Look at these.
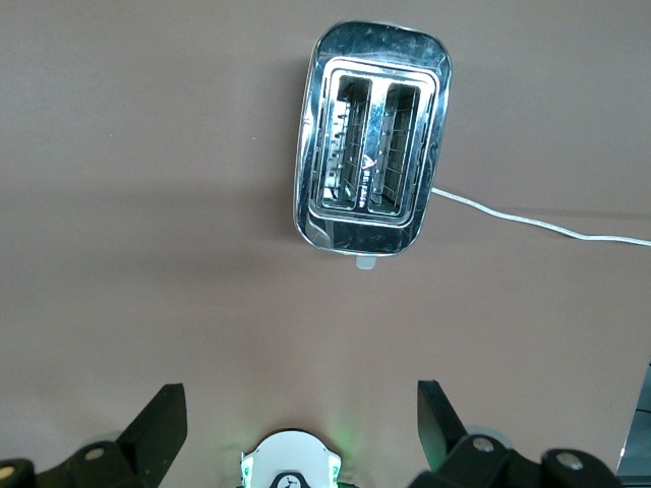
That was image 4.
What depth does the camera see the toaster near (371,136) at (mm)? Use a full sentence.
In this image, the depth of the toaster near (371,136) is roughly 420 millimeters.
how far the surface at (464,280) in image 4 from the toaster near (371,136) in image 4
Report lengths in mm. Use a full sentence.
distance from the surface at (464,280) in image 4 to the toaster near (371,136) in image 4 is roughly 354 millimeters
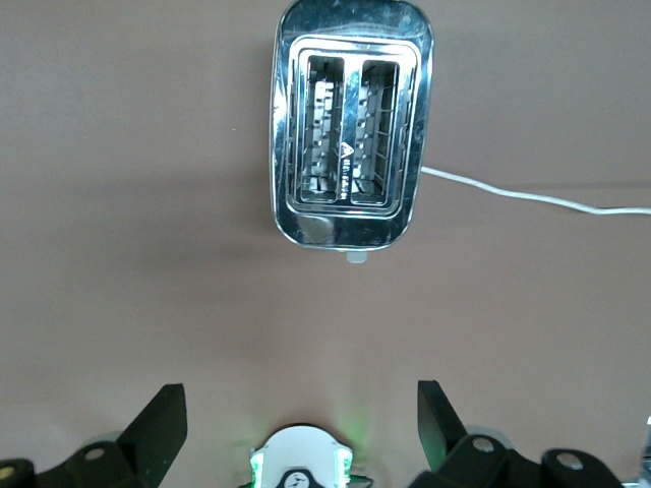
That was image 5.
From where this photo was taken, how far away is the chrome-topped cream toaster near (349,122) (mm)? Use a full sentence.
In camera coordinates, the chrome-topped cream toaster near (349,122) has a depth of 379 millimeters.
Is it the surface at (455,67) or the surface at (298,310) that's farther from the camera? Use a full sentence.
Between the surface at (455,67) and the surface at (298,310), the one lying at greater depth is the surface at (298,310).
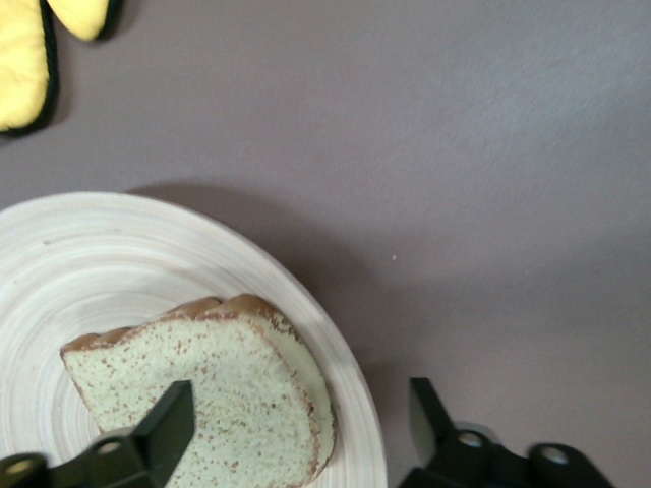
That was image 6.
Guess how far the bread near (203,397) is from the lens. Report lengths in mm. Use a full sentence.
The bread near (203,397) appears at a camera distance of 192 millimeters.
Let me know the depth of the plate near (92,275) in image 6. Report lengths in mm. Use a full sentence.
Along the camera's viewing axis, the plate near (92,275) in image 6 is 213 millimeters out.
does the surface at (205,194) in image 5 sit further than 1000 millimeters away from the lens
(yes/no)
no
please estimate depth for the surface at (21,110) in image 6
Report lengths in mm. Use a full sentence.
The surface at (21,110) in image 6 is at a depth of 221 millimeters.
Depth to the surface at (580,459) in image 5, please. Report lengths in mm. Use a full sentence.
Seen from the camera, the surface at (580,459) in image 5 lies at a depth of 94 millimeters.
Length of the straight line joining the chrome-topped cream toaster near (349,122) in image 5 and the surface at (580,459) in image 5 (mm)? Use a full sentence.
The straight-line distance between the chrome-topped cream toaster near (349,122) in image 5 and the surface at (580,459) in image 5 is 335 millimeters.
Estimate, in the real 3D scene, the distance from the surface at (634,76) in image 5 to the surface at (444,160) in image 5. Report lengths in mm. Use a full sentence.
The distance separating the surface at (634,76) in image 5 and the surface at (444,160) in image 5 is roughly 281 millimeters.
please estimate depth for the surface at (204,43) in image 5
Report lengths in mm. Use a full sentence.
From the lens, the surface at (204,43) in image 5 is about 513 millimeters away.
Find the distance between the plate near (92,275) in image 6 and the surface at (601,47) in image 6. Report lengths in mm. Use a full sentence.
The 3D distance between the plate near (92,275) in image 6 and the surface at (601,47) in image 6 comes to 281 millimeters.
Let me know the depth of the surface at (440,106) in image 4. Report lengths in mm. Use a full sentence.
The estimated depth of the surface at (440,106) in image 4 from the camera is 415 millimeters.
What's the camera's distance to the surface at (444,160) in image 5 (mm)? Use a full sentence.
Relative to the camera, the surface at (444,160) in image 5 sits at a depth of 571 millimeters.
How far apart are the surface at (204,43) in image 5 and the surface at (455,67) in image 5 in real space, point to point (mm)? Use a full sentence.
Measured point to point, the surface at (204,43) in image 5 and the surface at (455,67) in image 5 are 336 millimeters apart.
